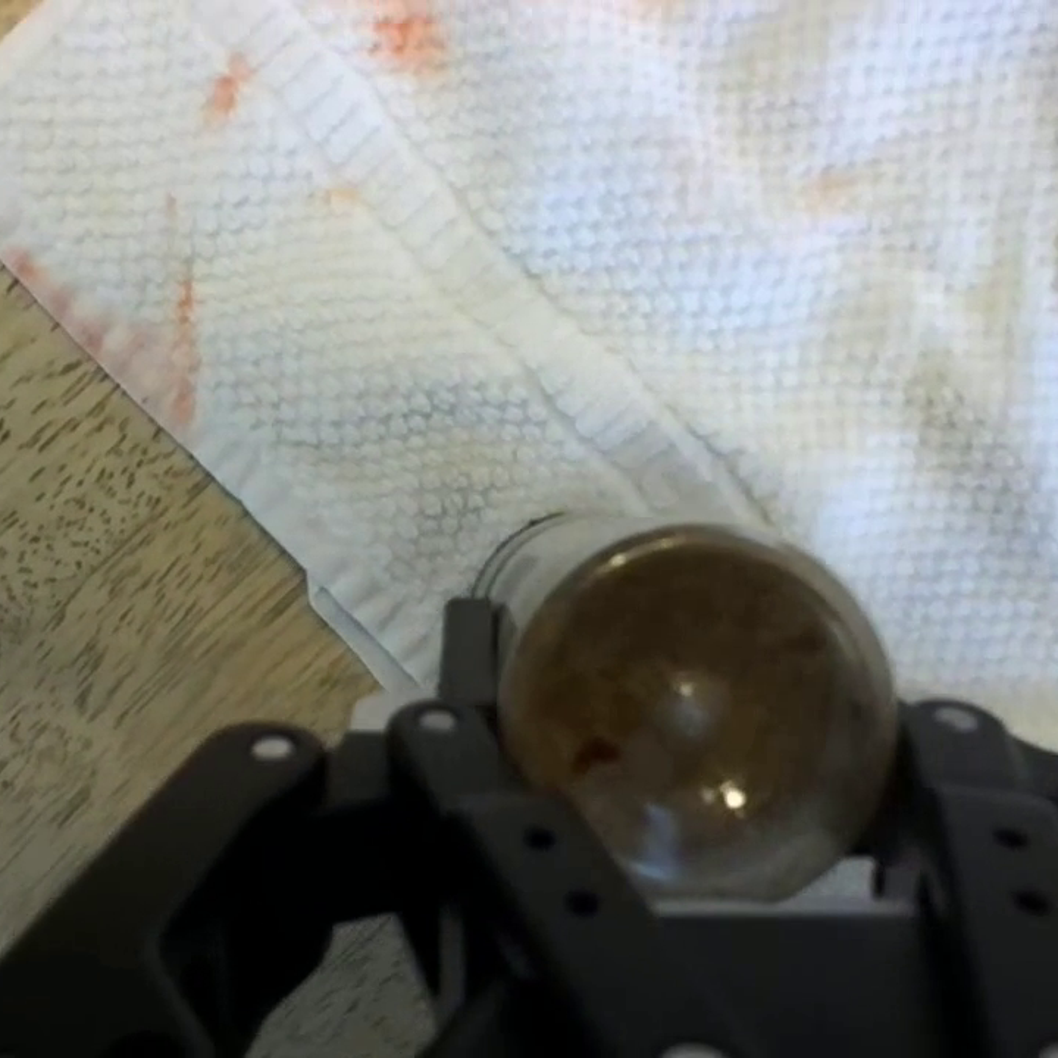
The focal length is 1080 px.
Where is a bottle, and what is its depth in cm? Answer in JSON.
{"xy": [694, 689], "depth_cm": 13.6}
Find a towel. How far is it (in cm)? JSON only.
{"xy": [880, 338], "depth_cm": 22.1}
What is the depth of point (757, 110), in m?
0.215
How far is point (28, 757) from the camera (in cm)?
23.1
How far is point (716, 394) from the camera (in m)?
0.222
